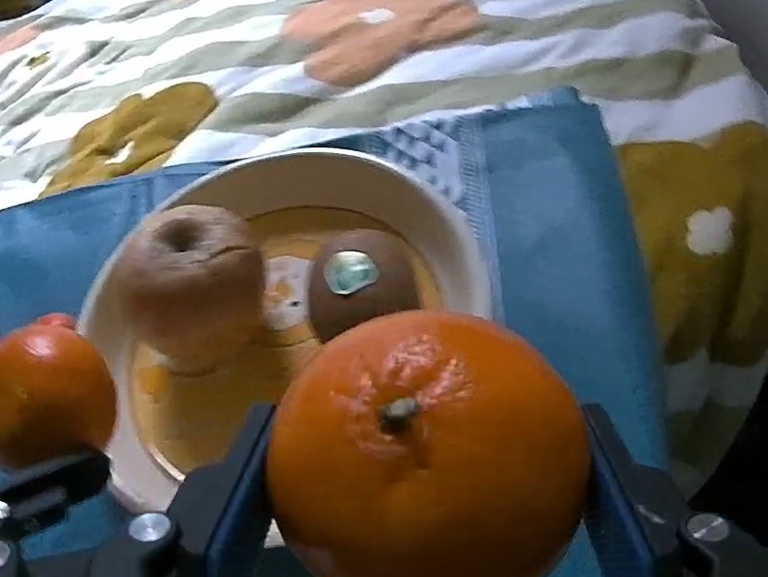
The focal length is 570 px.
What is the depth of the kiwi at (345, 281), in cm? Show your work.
True size ≈ 4.6 cm
Opposite edges: (308, 296), (409, 258)
Apparent size = √((409 - 308)² + (296 - 258)²) = 108 px
Depth = focal length × true size / apparent size = 570 × 4.6 / 108 = 24.3 cm
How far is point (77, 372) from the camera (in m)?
0.159
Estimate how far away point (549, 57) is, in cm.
66.0
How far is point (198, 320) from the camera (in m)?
0.216
